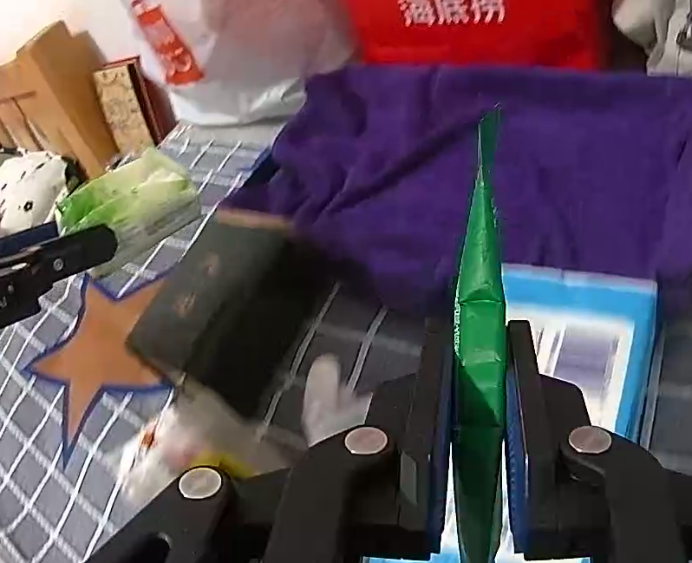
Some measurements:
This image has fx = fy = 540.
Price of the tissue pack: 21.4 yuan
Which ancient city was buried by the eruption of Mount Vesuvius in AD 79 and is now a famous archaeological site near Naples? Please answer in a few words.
The city of Pompeii
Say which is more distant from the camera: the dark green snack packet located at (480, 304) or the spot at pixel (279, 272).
the spot at pixel (279, 272)
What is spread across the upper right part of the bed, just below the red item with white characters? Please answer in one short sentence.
It is a purple cloth.
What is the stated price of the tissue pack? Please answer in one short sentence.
The stated price of the tissue pack is 21.4 yuan.
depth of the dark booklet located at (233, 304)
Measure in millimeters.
313 mm
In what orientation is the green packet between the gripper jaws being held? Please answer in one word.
Upright
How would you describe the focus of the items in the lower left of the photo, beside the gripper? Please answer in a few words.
Blurred and indistinct
